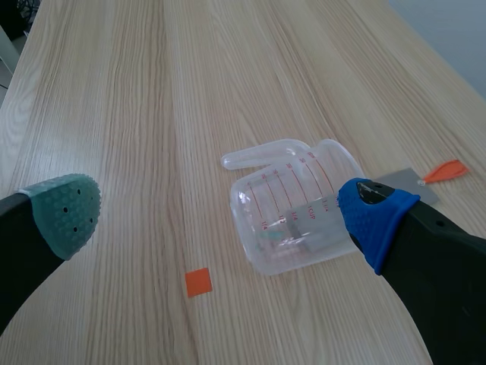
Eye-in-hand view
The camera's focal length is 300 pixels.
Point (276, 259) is 16 mm above the table.
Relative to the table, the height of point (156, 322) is 0 mm.
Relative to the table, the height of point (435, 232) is 185 mm.
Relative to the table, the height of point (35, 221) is 178 mm.
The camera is 251 mm above the table.
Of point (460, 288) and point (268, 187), point (460, 288) is higher.
